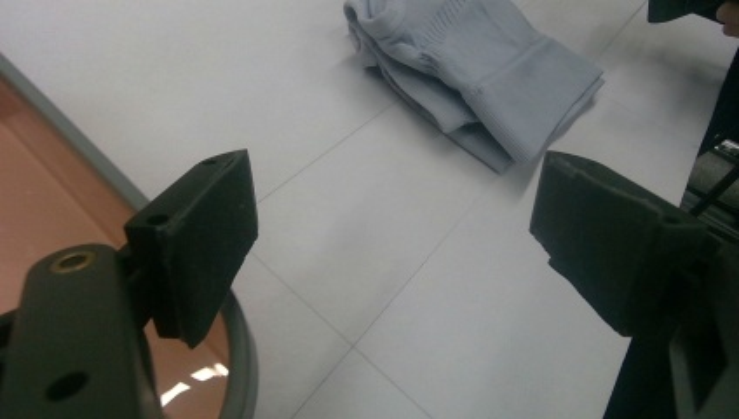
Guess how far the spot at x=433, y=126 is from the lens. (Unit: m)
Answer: 0.272m
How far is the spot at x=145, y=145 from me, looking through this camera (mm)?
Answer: 225mm
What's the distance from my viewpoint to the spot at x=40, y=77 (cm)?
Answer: 24.5cm
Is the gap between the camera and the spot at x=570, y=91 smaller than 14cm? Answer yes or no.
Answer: no
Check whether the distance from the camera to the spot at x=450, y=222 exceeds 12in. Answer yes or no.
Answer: no
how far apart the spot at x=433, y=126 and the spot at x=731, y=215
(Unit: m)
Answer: 1.264m
